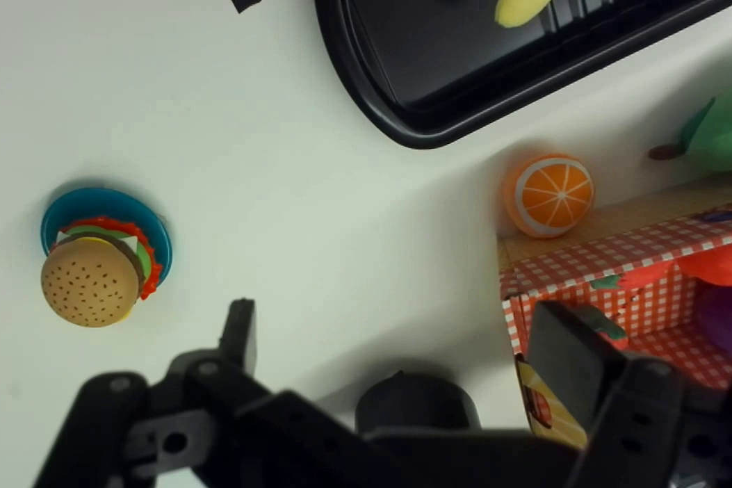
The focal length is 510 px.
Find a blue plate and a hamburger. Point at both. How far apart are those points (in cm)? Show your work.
Blue plate: at (90, 202), depth: about 37.0 cm
Hamburger: at (103, 268), depth: about 34.1 cm
Difference in the image plane: about 5.1 cm
Depth difference = 37.0 - 34.1 = 2.9 cm
Total distance = sqrt(difference in the image plane^2 + depth difference^2) = sqrt(5.1^2 + 2.9^2) = 5.9 cm
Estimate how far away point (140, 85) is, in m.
0.341
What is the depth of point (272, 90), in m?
0.343
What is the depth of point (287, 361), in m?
0.461
